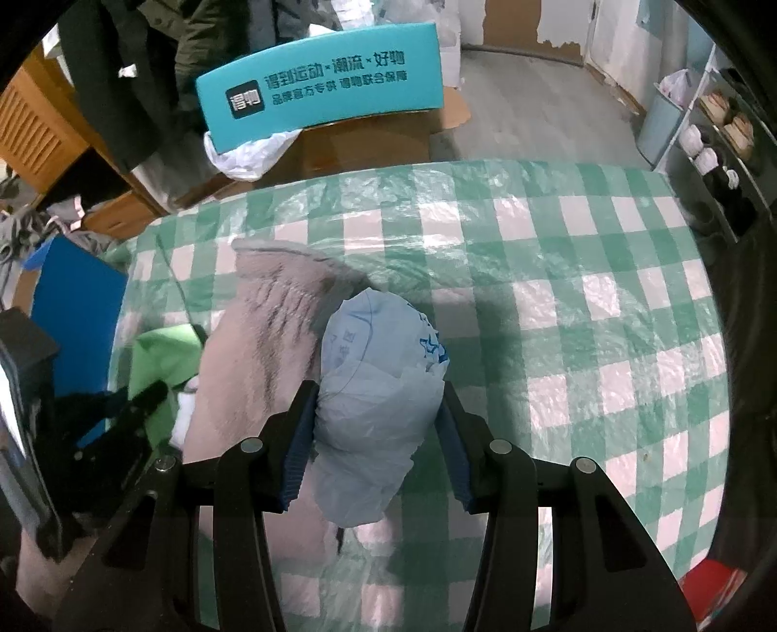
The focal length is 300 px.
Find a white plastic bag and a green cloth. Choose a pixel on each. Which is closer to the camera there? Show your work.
White plastic bag: pixel (384, 360), depth ≈ 9.9 cm
Green cloth: pixel (165, 354), depth ≈ 21.1 cm
Depths: 9.9 < 21.1
Answer: white plastic bag
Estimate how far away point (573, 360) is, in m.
0.178
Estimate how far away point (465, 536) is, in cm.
15.1
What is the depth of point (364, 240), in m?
0.224
